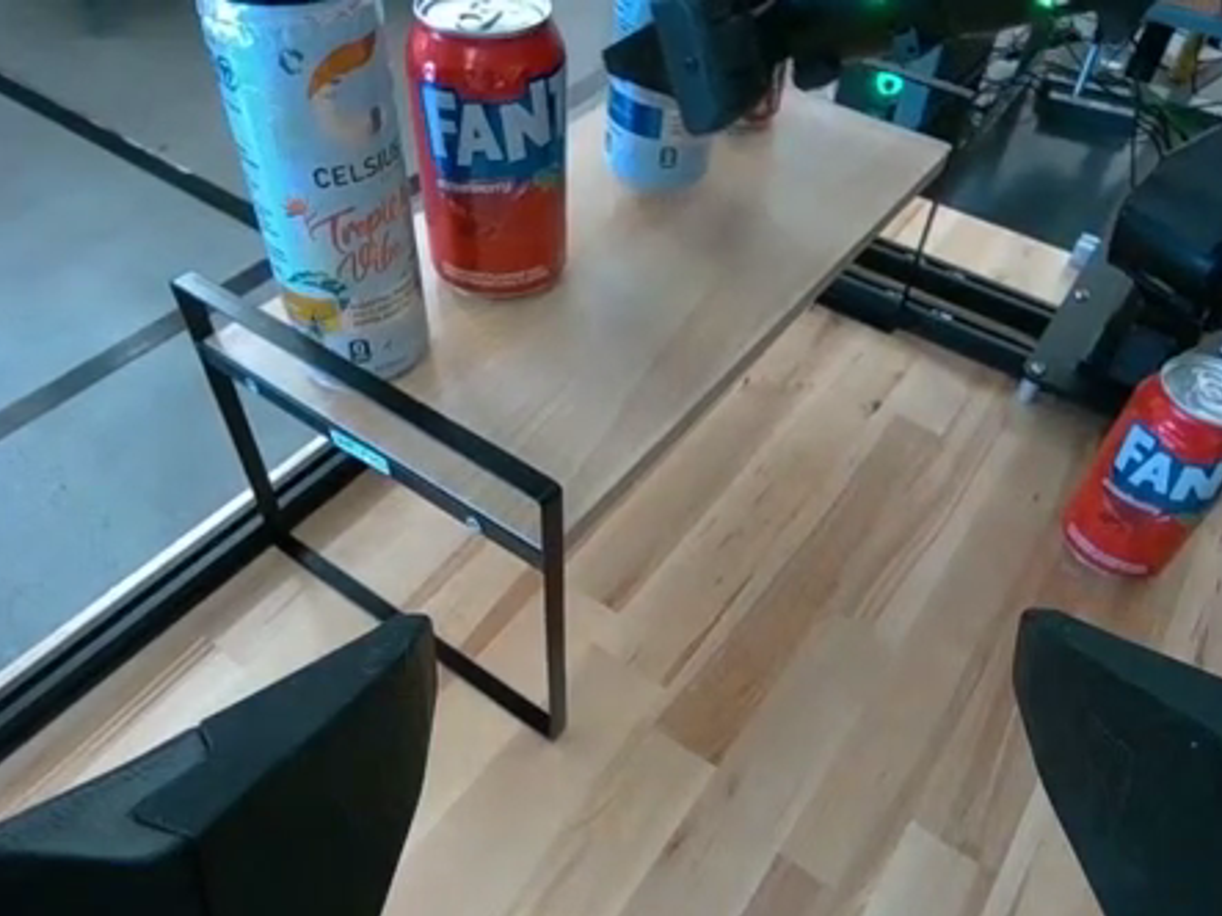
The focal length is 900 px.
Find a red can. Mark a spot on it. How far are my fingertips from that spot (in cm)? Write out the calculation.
Where the fingertips would meet: at (730, 660), depth ≈ 11.0 cm
Red can: at (1187, 431), depth ≈ 44.4 cm
Forward = object depth - fingertip depth = 44.4 - 11.0 = 33.4 cm
Right of the fingertips ≈ 26.1 cm
Down from the fingertips ≈ -5.5 cm
Straight-line distance = √(forward² + right² + down²) = √(33.4² + 26.1² + (-5.5)²) = 42.7 cm
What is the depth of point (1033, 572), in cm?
52.6
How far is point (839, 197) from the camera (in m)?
0.507
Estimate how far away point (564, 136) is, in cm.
37.9
